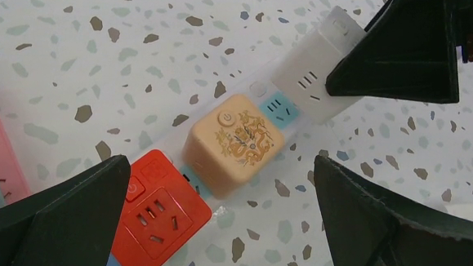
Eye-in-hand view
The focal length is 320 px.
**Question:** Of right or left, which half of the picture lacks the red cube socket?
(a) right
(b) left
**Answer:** a

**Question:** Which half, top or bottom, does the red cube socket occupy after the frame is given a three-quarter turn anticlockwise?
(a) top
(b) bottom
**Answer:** a

